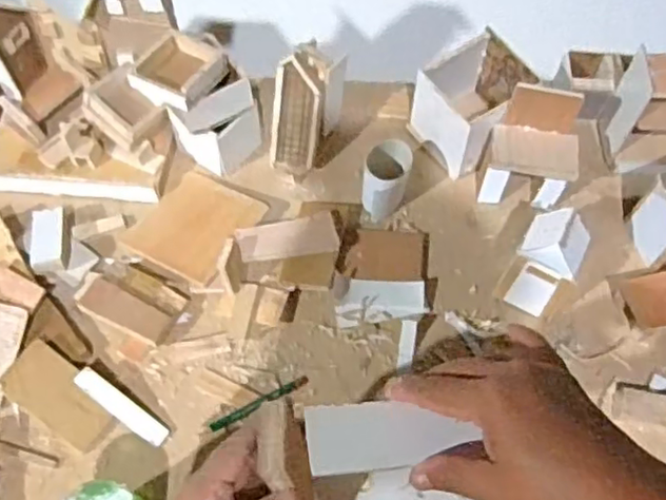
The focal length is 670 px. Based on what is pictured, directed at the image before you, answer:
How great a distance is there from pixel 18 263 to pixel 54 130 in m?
0.15

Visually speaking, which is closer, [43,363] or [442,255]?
[43,363]

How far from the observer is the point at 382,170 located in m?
0.65

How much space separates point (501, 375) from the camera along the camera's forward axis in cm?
34.8

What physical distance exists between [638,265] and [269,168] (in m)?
0.37

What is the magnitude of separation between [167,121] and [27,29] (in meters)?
0.16

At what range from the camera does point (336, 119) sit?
2.324ft

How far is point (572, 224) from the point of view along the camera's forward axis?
0.54 meters

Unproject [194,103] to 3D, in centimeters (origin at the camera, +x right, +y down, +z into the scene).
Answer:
(-12.2, -12.8, 60.0)

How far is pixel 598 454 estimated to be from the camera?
31.7 centimetres

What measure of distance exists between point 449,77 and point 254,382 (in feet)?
1.31

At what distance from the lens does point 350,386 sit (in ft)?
1.86

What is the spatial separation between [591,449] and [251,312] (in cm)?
33.7

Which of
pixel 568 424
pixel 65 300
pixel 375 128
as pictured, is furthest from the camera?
pixel 375 128

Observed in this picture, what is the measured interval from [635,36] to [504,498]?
0.98 meters

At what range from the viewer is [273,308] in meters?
0.59

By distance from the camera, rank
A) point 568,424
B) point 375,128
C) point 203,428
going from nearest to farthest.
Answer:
point 568,424, point 203,428, point 375,128

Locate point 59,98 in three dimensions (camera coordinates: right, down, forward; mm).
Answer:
(-271, -149, 675)

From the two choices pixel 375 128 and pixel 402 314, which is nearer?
pixel 402 314

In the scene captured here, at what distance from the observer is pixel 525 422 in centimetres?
33.3

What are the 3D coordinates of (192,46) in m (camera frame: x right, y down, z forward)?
(-0.127, -0.183, 0.618)

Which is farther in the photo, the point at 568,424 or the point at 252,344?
the point at 252,344

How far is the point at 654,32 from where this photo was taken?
1084 millimetres
